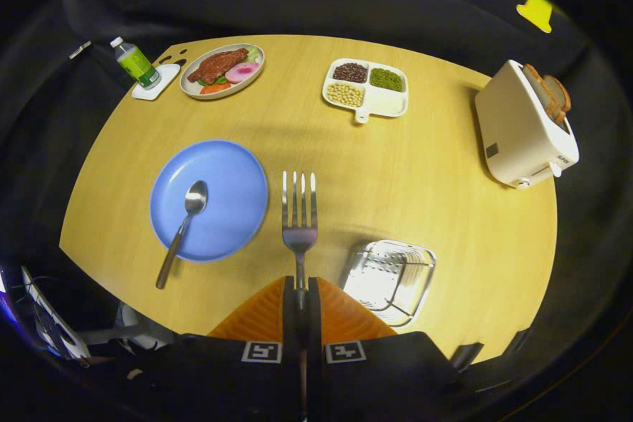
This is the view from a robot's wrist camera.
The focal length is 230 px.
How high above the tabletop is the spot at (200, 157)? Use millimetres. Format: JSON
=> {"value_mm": 16}
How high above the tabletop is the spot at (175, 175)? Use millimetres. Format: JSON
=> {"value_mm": 16}
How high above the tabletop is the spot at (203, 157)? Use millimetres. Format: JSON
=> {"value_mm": 15}
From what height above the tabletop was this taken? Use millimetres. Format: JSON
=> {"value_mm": 322}
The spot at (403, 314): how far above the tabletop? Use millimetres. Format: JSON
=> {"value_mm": 0}
